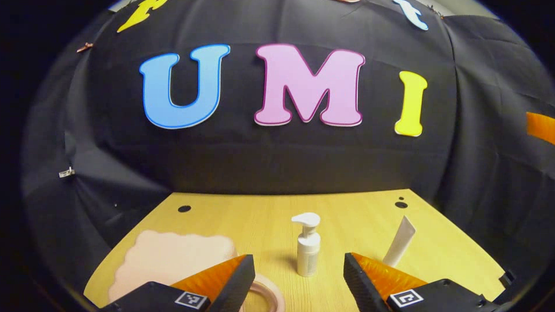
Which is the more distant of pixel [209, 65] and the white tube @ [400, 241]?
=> pixel [209, 65]
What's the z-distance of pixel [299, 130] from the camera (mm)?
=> 596 mm
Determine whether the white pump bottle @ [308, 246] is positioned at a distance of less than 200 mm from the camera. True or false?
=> false
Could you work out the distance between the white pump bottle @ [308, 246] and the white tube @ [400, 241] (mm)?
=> 187 mm
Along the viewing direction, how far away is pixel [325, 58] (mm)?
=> 516 mm
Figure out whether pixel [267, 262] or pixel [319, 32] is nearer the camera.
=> pixel [267, 262]
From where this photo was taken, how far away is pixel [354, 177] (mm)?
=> 643 mm
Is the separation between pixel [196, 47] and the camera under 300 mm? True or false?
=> false
